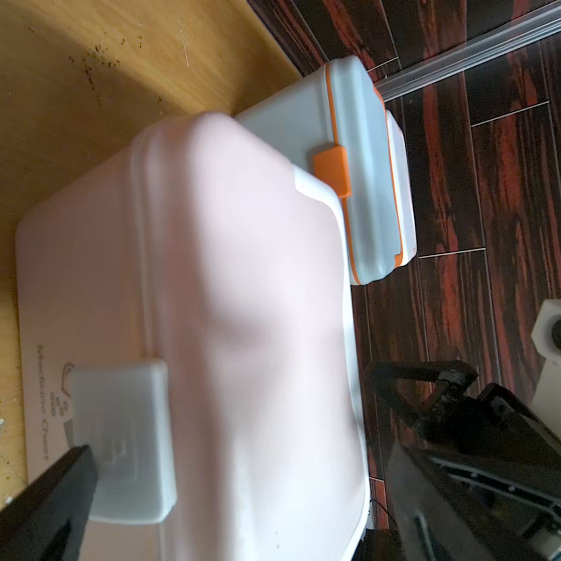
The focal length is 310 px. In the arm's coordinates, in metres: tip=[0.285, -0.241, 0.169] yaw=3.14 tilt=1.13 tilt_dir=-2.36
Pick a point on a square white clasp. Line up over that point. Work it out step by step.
Square white clasp: at (123, 437)
Going straight down, the gripper lands at: (236, 462)
Offset right in the image: about -0.017 m
Offset up in the image: about 0.006 m
Image right, in the arm's axes = (cos(yaw), sin(yaw)) = (cos(3.14), sin(3.14)) = (-1.000, 0.002)
Image up, in the arm's axes = (-sin(yaw), cos(yaw)) = (-0.002, -1.000)
Move = offset right * image right + offset up * image up = -0.017 * (-1.000, 0.002) + 0.006 * (-0.002, -1.000) = (0.017, -0.006) m
Target = tip + move = (0.285, -0.241) + (0.017, -0.006) = (0.302, -0.247) m
Distance to move = sqrt(0.017^2 + (-0.006)^2) = 0.018 m
Lined up before moving (within 0.02 m)? 0.018 < 0.02, so yes
